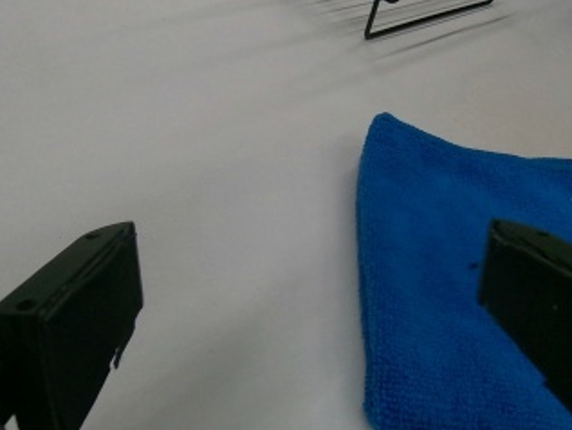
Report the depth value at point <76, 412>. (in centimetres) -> 6.5 centimetres.
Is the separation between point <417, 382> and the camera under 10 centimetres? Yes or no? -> No.
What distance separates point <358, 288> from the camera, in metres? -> 0.175 metres.
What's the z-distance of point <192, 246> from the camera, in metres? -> 0.173 metres.
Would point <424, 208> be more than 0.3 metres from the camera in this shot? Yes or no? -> No.
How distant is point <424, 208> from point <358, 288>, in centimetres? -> 6.1 centimetres.
